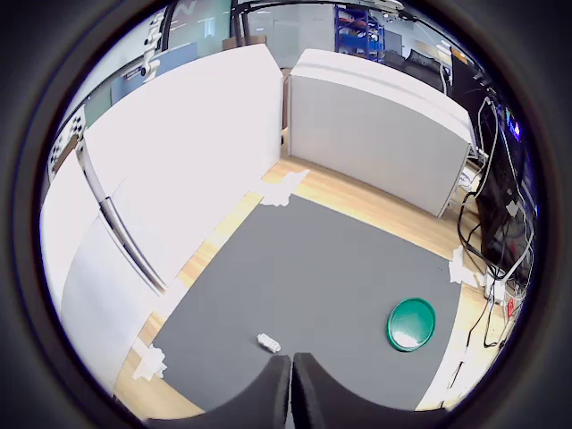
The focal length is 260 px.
Which lies at the greater depth: the surface at (432,349) or the surface at (225,186)? surface at (225,186)
If you stretched a string from the surface at (333,347) straight to the surface at (283,299), how long would it be? Measure in mm. 94
Figure out the depth difference between the surface at (283,299) and the closer surface at (333,347)
Measure in mm. 46
So how far away from us is the surface at (459,131) in this picture? Measure in mm. 268
